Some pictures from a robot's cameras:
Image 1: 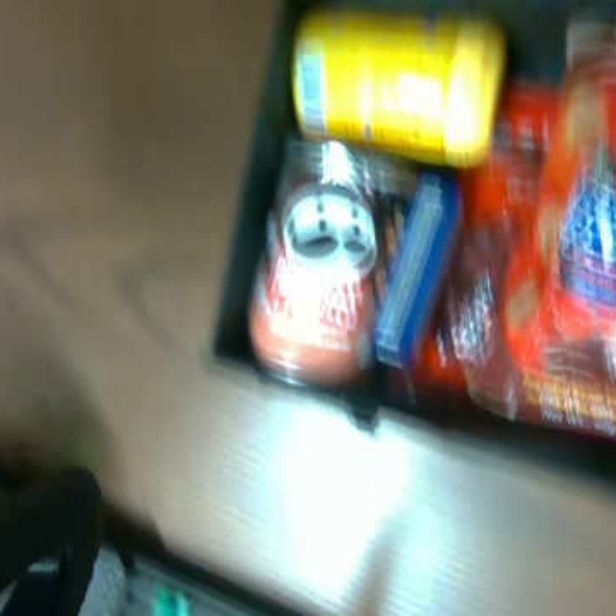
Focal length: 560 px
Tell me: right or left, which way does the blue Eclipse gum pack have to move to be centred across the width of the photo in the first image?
left
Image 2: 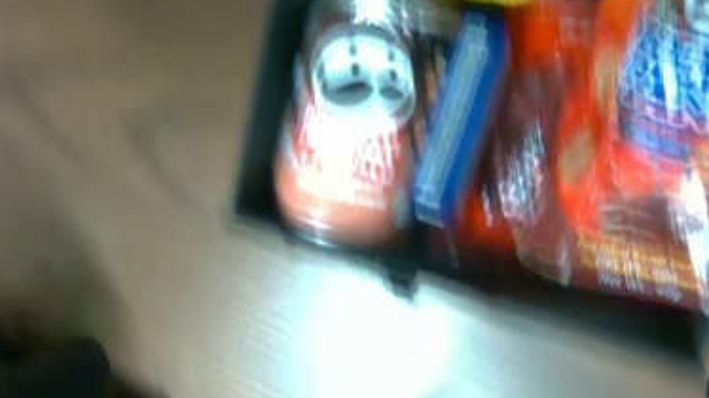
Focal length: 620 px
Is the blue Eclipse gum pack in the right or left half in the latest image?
right
